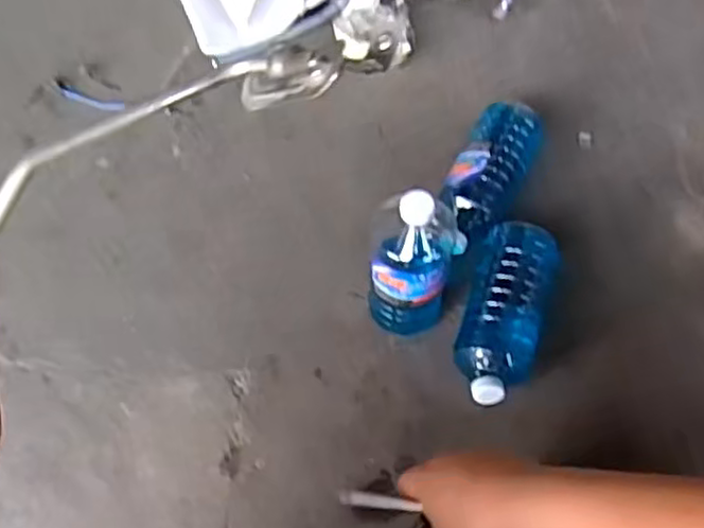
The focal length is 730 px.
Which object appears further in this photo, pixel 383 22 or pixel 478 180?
pixel 383 22

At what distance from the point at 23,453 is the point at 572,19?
1.08m

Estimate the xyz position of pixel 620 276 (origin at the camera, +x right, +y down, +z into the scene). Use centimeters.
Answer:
(36.6, 1.7, 102.3)

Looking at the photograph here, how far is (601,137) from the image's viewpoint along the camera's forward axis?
1153 mm

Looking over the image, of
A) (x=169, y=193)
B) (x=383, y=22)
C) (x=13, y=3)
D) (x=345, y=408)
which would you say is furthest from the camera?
(x=13, y=3)

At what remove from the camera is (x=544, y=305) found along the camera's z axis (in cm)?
94.3

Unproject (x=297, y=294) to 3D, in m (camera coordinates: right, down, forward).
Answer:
(-0.075, 0.041, 0.997)

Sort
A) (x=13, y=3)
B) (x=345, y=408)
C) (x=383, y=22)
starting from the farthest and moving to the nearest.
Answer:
(x=13, y=3)
(x=383, y=22)
(x=345, y=408)

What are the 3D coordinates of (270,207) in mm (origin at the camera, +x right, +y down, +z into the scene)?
(-115, -80, 1034)

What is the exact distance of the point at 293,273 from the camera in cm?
100.8

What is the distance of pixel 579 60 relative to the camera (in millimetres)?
1204

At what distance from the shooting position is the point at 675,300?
3.250 feet

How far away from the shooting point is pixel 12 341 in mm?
977

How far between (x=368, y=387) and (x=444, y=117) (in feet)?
1.65

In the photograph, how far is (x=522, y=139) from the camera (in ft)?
3.49

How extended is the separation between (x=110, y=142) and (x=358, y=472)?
63.8cm

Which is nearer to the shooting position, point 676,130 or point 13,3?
point 676,130

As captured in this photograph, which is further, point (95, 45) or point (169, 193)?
point (95, 45)

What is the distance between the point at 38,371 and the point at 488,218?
637mm

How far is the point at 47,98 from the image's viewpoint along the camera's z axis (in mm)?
1179

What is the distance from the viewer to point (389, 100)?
122.6 cm

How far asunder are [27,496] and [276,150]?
641mm

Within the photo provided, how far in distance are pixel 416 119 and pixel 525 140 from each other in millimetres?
224
